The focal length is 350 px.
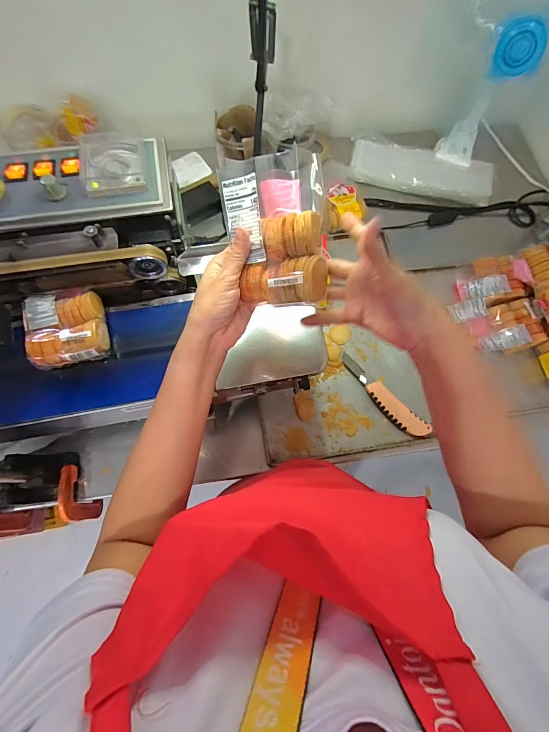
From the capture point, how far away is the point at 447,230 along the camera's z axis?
2.821 ft

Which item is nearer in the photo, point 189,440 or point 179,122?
point 189,440

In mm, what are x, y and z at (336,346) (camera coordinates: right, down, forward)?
(117, -36, 656)

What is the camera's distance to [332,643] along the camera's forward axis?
0.191 m

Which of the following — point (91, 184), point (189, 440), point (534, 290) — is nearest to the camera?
point (189, 440)

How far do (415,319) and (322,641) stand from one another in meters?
0.231

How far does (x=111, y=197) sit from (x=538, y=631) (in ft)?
1.824

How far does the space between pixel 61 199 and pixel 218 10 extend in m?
0.581

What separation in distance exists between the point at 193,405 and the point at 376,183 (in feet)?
2.291

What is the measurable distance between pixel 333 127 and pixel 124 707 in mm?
962

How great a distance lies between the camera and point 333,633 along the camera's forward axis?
7.74 inches

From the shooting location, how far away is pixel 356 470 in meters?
1.367

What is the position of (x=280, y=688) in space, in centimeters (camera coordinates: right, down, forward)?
(0.3, 15.4, 16.5)

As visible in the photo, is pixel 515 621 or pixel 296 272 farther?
pixel 296 272

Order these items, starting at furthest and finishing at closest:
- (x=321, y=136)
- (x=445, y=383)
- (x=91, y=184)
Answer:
1. (x=321, y=136)
2. (x=91, y=184)
3. (x=445, y=383)

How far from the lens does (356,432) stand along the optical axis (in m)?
0.602

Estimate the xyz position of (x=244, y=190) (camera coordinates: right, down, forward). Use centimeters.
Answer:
(-2.8, -16.7, 32.9)

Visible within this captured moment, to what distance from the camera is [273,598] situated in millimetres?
212

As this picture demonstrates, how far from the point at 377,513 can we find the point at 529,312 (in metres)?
0.592

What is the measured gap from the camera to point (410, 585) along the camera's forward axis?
0.208m

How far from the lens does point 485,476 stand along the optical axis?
12.81 inches

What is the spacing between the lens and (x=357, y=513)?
26.5cm

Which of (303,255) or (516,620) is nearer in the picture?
(516,620)
